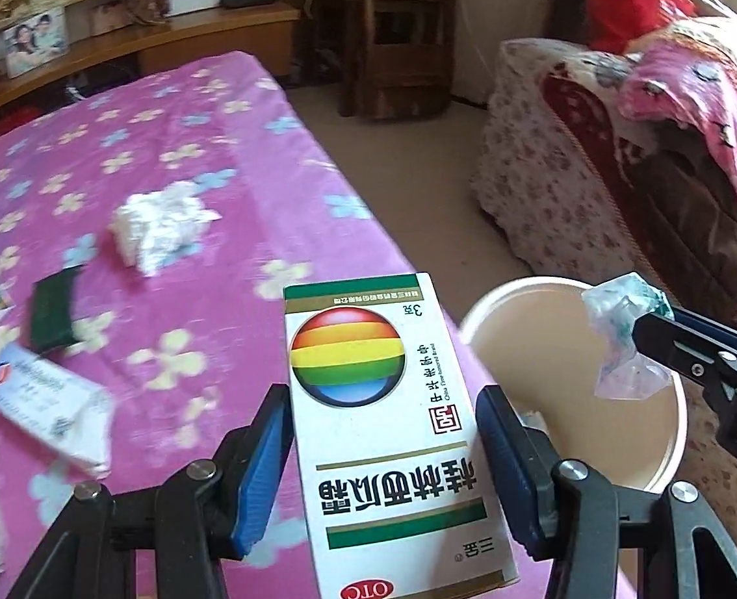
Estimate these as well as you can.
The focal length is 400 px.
Compute the depth of pixel (x=691, y=157) in camera coordinates.
1) 76.0 centimetres
2) 39.7 centimetres
3) 20.8 centimetres
Answer: 2) 39.7 centimetres
What distance separates pixel (x=237, y=422) from the camera?
1) 20.0 centimetres
2) 9.6 centimetres
Answer: 1) 20.0 centimetres
Using depth, how far is pixel (x=237, y=422) from pixel (x=378, y=392)?
1) 40.0 centimetres
2) 12.6 centimetres
3) 27.3 centimetres
4) 18.6 centimetres
Answer: 2) 12.6 centimetres
How far does pixel (x=381, y=532) lie from the point of view of this shot?
1) 8.4 centimetres
2) 3.9 centimetres
Answer: 1) 8.4 centimetres
Distance of pixel (x=65, y=202) from the lens?
1) 20.8 centimetres
2) 14.0 centimetres
3) 30.9 centimetres
Answer: 3) 30.9 centimetres
With pixel (x=378, y=392) as zero, what's the depth of pixel (x=42, y=349)?
1) 15.2 centimetres
2) 8.7 centimetres
Answer: 2) 8.7 centimetres
How far is pixel (x=262, y=295) from me, looking through this camera?
1) 12.8 centimetres
2) 6.5 centimetres
3) 50.6 centimetres
4) 25.5 centimetres
Answer: 4) 25.5 centimetres
